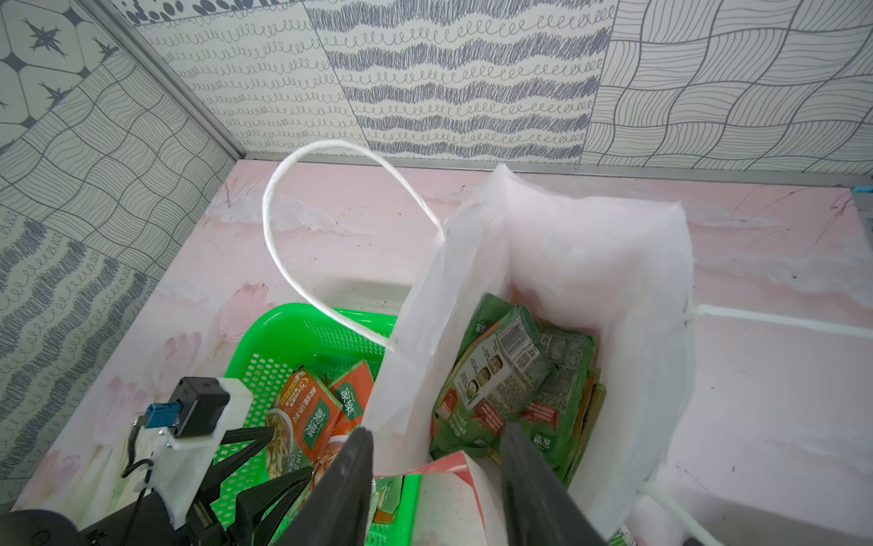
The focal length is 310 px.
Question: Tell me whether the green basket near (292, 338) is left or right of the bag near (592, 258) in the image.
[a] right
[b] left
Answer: [b]

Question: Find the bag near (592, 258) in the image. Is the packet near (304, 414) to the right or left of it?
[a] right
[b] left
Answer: [b]

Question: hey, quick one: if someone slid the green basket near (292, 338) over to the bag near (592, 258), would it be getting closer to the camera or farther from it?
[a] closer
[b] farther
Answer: [a]

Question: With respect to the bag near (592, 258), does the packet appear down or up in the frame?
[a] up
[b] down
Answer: [b]

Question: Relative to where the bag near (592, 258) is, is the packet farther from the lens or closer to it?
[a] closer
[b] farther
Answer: [b]

